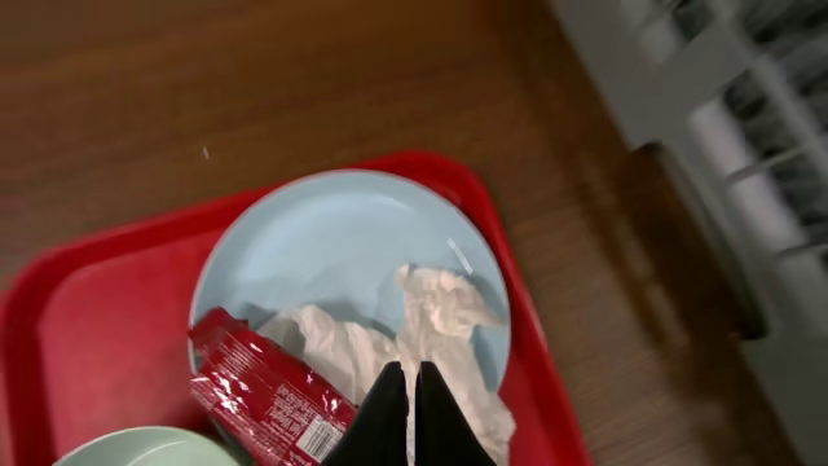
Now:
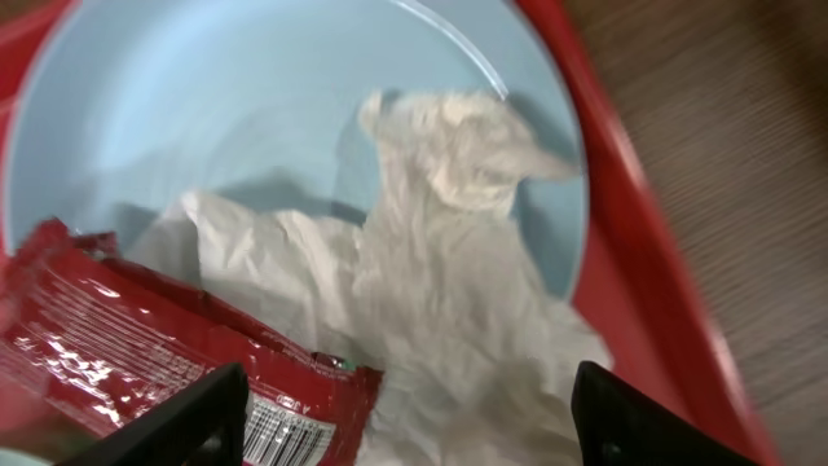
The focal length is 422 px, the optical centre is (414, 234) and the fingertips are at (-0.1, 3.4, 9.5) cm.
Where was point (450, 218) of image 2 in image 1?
[438, 338]
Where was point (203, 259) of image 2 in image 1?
[307, 343]
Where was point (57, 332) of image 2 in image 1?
[231, 370]
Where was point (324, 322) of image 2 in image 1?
[360, 388]
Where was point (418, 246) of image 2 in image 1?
[421, 351]
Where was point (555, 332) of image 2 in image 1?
[487, 404]
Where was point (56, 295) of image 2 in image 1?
[233, 350]
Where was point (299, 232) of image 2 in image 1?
[355, 336]
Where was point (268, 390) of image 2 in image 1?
[332, 419]
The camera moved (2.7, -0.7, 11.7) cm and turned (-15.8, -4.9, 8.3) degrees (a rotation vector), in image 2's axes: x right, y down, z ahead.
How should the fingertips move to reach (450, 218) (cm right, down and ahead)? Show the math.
Match in image 1: (438, 338)
Lens distortion: small
With the camera's turn undone = (438, 338) rotated by (15.8, 4.9, -8.3) degrees = (480, 213)
Parallax in x = 480 - 450 = 30 px
Pixels from centre = 480 - 414 = 66 px
Depth = (focal length * move right - pixels from centre * move ahead) / parallax = (422 * 2.7 - 66 * 11.7) / 30 = (1139.4 - 772.2) / 30 = 367.2 / 30 = 12.2 cm
Right of the camera = (x - centre x) * depth / focal length = (450 - 414) * 12.2 / 422 = 1.0 cm
Down from the camera = (y - centre y) * depth / focal length = (218 - 234) * 12.2 / 422 = -0.5 cm
Offset = (right, down, depth) - fingertips = (1.0, -0.5, 12.2) - (-0.1, 3.4, 9.5) = (1.1, -3.9, 2.7) cm
Between the fingers? no
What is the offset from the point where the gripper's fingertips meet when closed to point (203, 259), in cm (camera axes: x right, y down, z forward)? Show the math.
Match in image 1: (307, 343)
Lens distortion: small
With the camera's turn undone = (307, 343) rotated by (15.8, 4.9, -8.3) degrees = (356, 235)
Parallax in x = 356 - 203 = 153 px
Pixels from centre = 356 - 414 = -58 px
Depth = (focal length * move right - pixels from centre * move ahead) / parallax = (422 * 2.7 - (-58) * 11.7) / 153 = (1139.4 - (-678.6)) / 153 = 1818 / 153 = 11.9 cm
Right of the camera = (x - centre x) * depth / focal length = (203 - 414) * 11.9 / 422 = -6.0 cm
Down from the camera = (y - centre y) * depth / focal length = (259 - 234) * 11.9 / 422 = 0.7 cm
Offset = (right, down, depth) - fingertips = (-6.0, 0.7, 11.9) - (-0.1, 3.4, 9.5) = (-5.9, -2.7, 2.4) cm
Between the fingers? no
